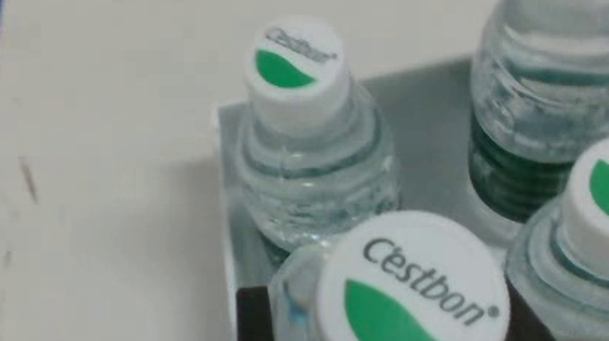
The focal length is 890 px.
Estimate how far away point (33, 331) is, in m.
0.46
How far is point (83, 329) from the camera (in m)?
0.46
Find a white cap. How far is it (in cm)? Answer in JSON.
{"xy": [413, 301], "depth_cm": 16.6}
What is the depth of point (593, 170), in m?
0.24
